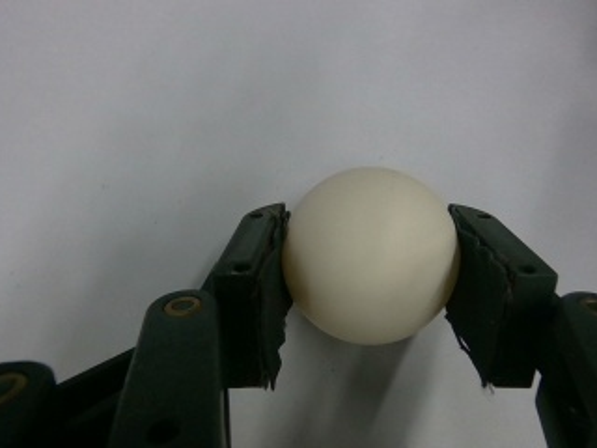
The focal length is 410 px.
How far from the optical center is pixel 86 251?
4.75 inches

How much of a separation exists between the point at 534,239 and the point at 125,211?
4.90 inches

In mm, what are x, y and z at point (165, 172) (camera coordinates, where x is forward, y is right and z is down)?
(127, -40, -16)

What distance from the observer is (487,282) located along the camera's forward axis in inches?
2.72

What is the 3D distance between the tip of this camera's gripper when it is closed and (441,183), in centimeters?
3.6

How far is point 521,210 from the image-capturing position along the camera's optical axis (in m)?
0.123

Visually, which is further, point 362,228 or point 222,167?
point 222,167

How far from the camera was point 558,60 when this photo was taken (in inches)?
5.38

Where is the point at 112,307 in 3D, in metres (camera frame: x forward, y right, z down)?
(0.117, -0.052, 0.023)

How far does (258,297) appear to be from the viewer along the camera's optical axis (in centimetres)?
7.0

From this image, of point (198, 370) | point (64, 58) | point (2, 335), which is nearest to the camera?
point (198, 370)

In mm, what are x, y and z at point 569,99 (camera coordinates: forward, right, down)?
(133, 94, -43)

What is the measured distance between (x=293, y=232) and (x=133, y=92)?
8.7 centimetres

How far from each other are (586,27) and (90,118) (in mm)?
176

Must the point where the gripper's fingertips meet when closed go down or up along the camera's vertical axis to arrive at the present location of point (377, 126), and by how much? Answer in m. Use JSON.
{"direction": "up", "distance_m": 0.039}

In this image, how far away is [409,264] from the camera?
6.9cm

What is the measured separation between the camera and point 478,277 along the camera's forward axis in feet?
0.237

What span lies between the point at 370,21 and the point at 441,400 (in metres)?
0.125

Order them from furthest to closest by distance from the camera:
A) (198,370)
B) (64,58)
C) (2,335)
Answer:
1. (64,58)
2. (2,335)
3. (198,370)

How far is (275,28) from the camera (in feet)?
0.458

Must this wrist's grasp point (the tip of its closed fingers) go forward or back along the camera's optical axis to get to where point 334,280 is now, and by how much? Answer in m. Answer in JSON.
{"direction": "back", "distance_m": 0.042}

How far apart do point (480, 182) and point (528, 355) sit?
7.3cm

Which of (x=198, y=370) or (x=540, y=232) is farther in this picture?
(x=540, y=232)

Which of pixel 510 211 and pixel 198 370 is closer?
pixel 198 370

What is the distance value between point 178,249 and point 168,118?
0.139 feet

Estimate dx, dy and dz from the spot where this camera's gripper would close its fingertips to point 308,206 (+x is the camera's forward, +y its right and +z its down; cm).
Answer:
(-3.5, -1.6, -1.1)

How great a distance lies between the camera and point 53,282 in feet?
0.388
